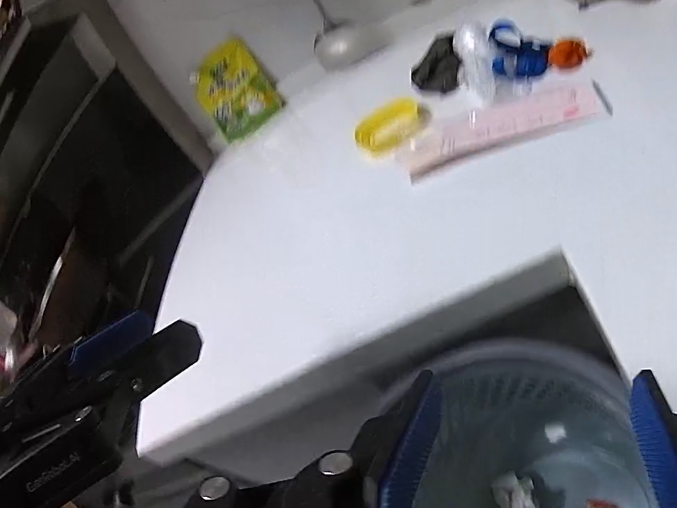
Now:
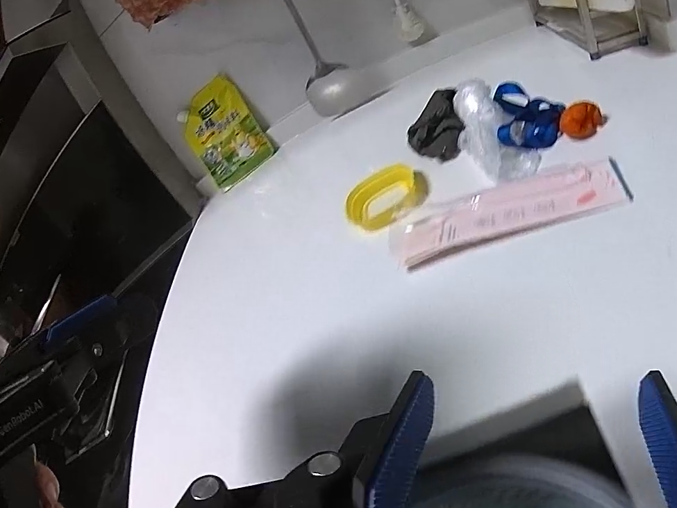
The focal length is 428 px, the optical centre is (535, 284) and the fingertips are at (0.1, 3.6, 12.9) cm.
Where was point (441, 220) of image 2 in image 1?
[441, 135]
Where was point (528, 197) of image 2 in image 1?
[519, 113]
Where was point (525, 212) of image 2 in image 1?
[516, 124]
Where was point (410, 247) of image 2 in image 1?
[414, 159]
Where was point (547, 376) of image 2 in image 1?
[534, 250]
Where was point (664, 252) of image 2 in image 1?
[640, 150]
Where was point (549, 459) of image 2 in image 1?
[540, 342]
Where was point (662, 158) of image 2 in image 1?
[640, 81]
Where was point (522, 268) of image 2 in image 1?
[514, 168]
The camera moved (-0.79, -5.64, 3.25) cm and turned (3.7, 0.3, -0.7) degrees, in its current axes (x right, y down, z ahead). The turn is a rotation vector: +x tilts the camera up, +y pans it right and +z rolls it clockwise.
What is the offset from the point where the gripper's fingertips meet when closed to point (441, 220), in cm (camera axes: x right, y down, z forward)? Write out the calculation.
In image 1: (441, 135)
Lens distortion: too large to triangulate
Depth by eye ≈ 33.5 cm
Right of the camera ≈ -7.5 cm
Down from the camera ≈ -5.1 cm
Offset = (right, down, depth) - fingertips = (-7.5, -5.1, 33.5) - (0.1, 3.6, 12.9) = (-7.6, -8.7, 20.6) cm
Would the fingertips close on that exact spot? no
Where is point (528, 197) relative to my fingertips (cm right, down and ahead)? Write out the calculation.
In image 1: (519, 113)
Lens distortion: too large to triangulate
Depth by eye ≈ 32.4 cm
Right of the camera = (x - centre x) * depth / focal length = (528 - 535) * 32.4 / 428 = -0.5 cm
Down from the camera = (y - centre y) * depth / focal length = (197 - 284) * 32.4 / 428 = -6.6 cm
Offset = (right, down, depth) - fingertips = (-0.5, -6.6, 32.4) - (0.1, 3.6, 12.9) = (-0.6, -10.2, 19.5) cm
Would the fingertips close on that exact spot? no
